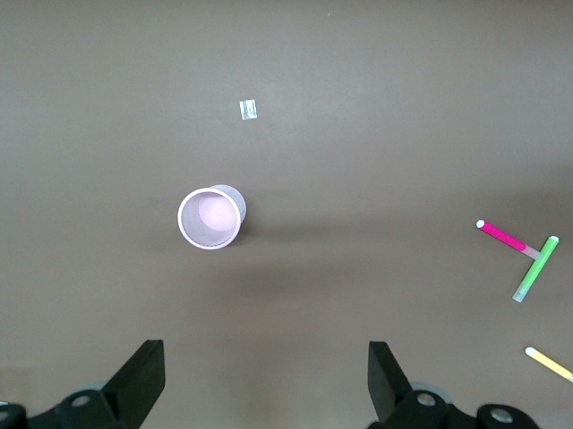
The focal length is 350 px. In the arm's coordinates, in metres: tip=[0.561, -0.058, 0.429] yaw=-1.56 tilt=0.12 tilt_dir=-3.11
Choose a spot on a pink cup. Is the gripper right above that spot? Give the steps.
Pink cup: at (210, 218)
Where the gripper would land: (282, 202)
Offset right in the image ≈ -0.122 m
Offset up in the image ≈ -0.024 m
Image right, in the arm's axes = (cos(yaw), sin(yaw)) = (cos(-1.56), sin(-1.56)) = (0.011, -1.000)
Image up, in the arm's axes = (-sin(yaw), cos(yaw)) = (1.000, 0.011)
Move = offset right × image right + offset up × image up = -0.122 × (0.011, -1.000) + (-0.024) × (1.000, 0.011) = (-0.025, 0.122) m
New position = tip + move = (0.561, -0.058) + (-0.025, 0.122) = (0.536, 0.064) m
Length of the move = √((-0.025)² + 0.122²) = 0.125 m
Lined up (within 0.02 m)? 0.125 ≥ 0.02, so no
